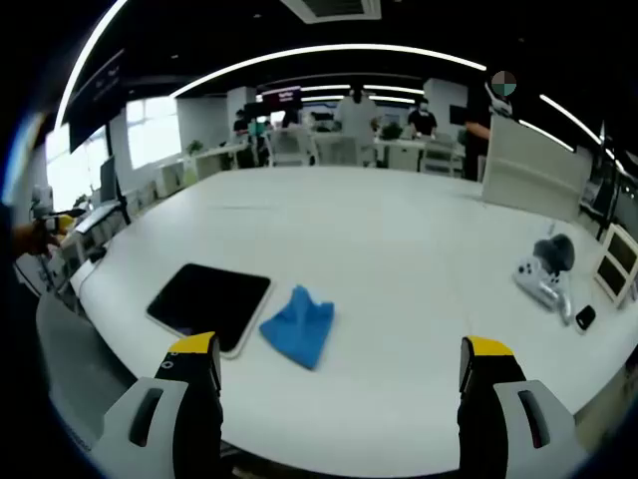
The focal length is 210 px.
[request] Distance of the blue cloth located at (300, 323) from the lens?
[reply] approx. 0.9ft
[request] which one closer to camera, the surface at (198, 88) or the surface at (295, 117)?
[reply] the surface at (295, 117)
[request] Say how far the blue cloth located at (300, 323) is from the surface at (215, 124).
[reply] approx. 23.2ft
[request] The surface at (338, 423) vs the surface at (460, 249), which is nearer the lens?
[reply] the surface at (338, 423)
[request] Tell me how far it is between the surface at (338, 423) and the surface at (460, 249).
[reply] approx. 1.4ft
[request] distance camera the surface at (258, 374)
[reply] approx. 0.7ft
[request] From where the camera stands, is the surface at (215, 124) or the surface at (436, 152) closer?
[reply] the surface at (436, 152)
